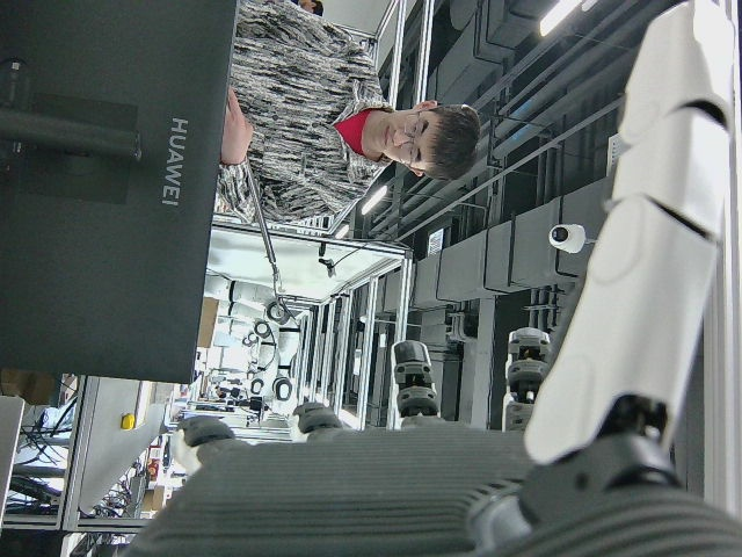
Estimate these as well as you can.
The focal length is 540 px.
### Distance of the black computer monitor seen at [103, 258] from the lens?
The depth is 0.64 m.

